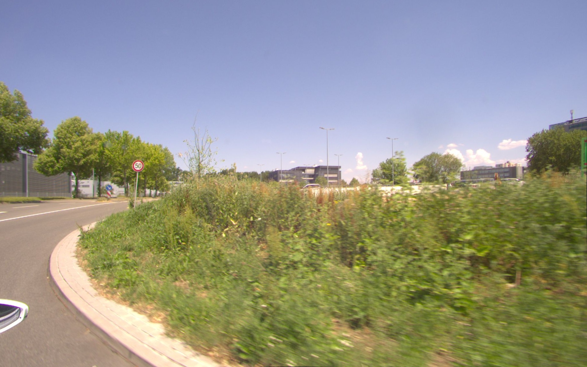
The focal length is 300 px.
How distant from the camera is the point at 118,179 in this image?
6303 cm

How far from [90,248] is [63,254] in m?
0.56

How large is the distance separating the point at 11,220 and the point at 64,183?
60.5m

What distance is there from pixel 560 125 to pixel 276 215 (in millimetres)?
44021

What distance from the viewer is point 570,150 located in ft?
115

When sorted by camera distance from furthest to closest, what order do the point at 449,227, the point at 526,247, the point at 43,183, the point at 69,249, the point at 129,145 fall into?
the point at 43,183 → the point at 129,145 → the point at 69,249 → the point at 449,227 → the point at 526,247

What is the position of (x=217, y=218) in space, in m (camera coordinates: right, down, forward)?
(-2.08, 0.78, 8.18)

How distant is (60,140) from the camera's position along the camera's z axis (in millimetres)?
37017

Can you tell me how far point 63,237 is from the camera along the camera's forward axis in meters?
9.05

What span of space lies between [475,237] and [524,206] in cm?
118

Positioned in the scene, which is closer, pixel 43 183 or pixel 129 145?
pixel 129 145

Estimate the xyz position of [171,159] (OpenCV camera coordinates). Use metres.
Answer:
(-26.69, -6.11, 65.36)

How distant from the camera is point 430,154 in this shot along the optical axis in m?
71.3

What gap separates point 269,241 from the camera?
22.2 ft

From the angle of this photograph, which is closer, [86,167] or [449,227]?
[449,227]

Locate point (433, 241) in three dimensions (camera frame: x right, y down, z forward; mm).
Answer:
(2037, 729, 4372)

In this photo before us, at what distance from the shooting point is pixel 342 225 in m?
5.68

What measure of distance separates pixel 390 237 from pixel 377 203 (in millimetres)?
2233

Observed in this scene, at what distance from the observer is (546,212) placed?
453 centimetres

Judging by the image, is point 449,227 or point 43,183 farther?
point 43,183

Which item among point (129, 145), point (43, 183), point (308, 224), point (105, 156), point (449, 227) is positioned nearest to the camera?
point (449, 227)

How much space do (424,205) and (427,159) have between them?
72.3 metres

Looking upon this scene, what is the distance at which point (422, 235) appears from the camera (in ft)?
14.9
